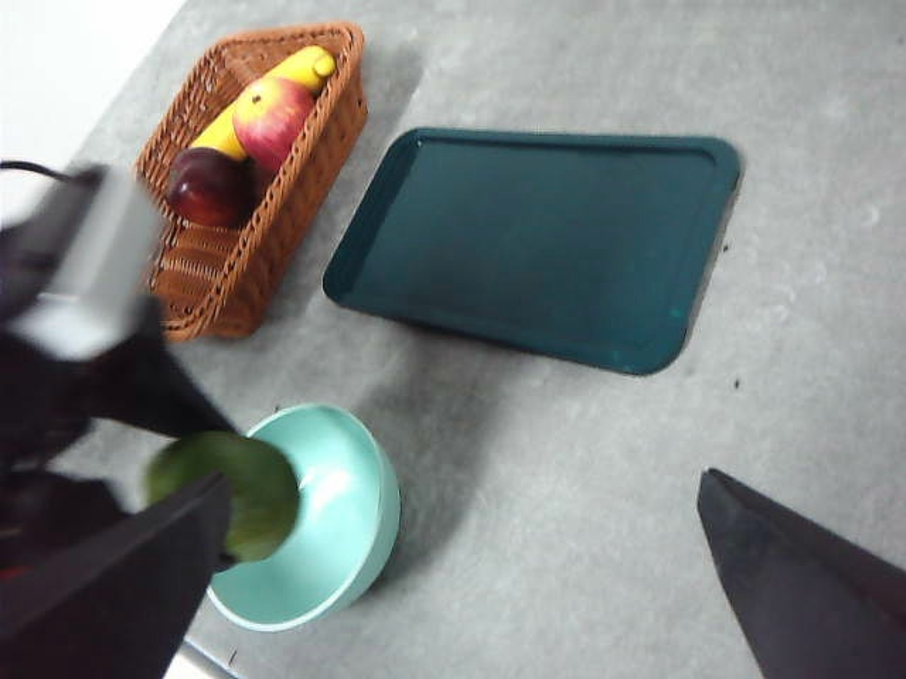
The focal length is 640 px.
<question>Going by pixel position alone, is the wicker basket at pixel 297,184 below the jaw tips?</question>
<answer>No.</answer>
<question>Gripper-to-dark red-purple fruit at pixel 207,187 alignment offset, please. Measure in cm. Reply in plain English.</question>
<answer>The move is 19.9 cm left and 0.1 cm up.</answer>
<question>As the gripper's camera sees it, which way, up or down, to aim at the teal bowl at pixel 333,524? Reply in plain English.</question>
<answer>That's a move down.</answer>
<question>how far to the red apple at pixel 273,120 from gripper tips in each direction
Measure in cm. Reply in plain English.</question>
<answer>14.7 cm left, 4.9 cm up and 41.7 cm forward, relative to the hand.</answer>
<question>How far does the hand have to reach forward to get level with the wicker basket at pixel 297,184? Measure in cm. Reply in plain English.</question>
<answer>Roughly 39.5 cm ahead of the tips.</answer>
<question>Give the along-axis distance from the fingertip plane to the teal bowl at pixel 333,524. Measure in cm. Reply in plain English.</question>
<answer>The teal bowl at pixel 333,524: 22.0 cm.</answer>
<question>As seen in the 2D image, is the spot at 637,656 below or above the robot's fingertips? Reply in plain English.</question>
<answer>In the 2D image, the spot at 637,656 is below the robot's fingertips.</answer>
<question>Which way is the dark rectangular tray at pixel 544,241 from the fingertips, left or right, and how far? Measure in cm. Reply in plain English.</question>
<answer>My estimate is 5.3 cm right.</answer>
